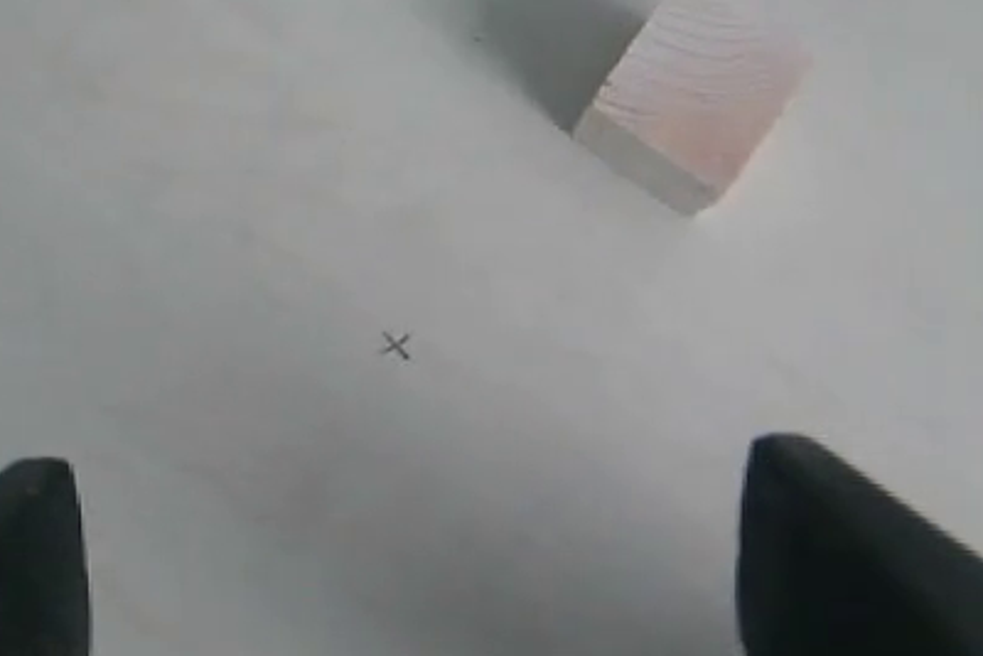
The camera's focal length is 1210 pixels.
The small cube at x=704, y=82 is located 7.5 in from the end effector's fingertips.
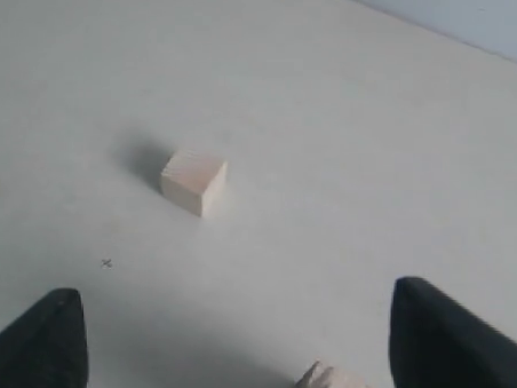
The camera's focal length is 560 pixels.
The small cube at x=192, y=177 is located 12.6 in from the end effector's fingertips.
